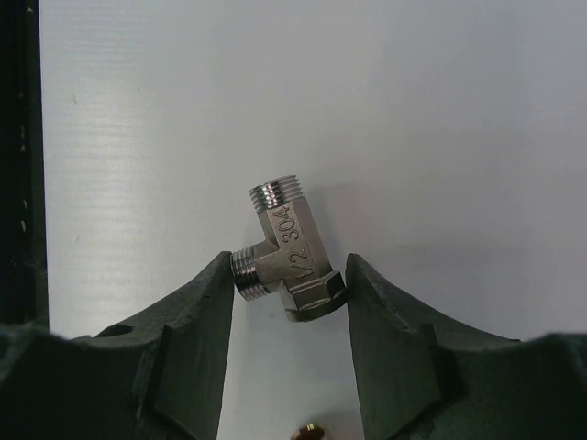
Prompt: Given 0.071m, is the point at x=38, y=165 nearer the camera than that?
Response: no

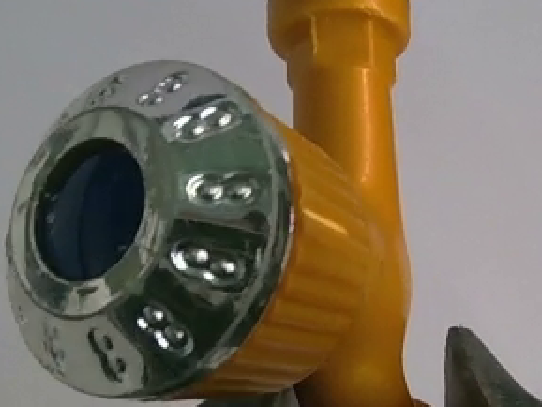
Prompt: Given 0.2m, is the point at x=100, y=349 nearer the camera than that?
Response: yes

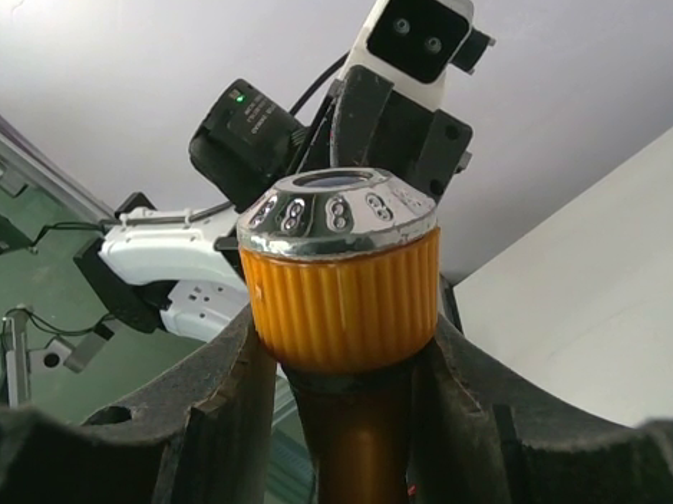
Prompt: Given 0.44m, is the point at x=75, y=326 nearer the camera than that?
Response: no

